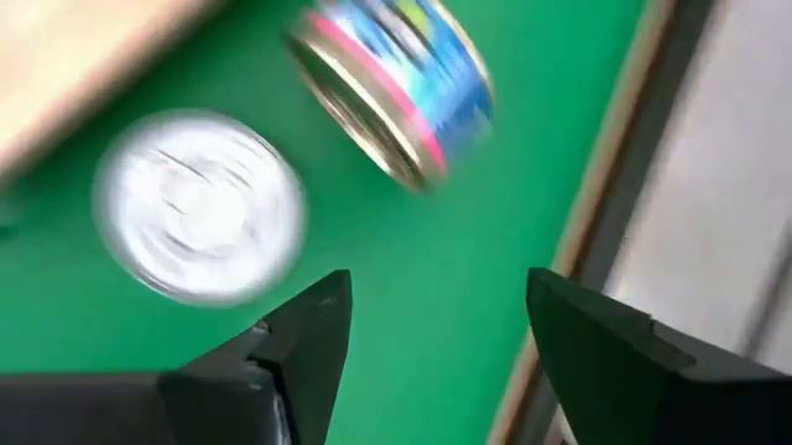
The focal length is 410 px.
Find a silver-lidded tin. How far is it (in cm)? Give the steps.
Pixel: (199, 209)
Endpoints: (132, 274), (266, 140)
Apparent size = √((266 − 132)² + (274 − 140)²) = 190 px
Real size ≈ 8.7 cm
Depth = focal length × real size / apparent size = 410 × 8.7 / 190 = 18.8 cm
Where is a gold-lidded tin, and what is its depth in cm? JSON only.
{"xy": [394, 72], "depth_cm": 13.2}
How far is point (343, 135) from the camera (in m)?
0.216
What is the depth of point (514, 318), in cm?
24.7
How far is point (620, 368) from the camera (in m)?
0.068
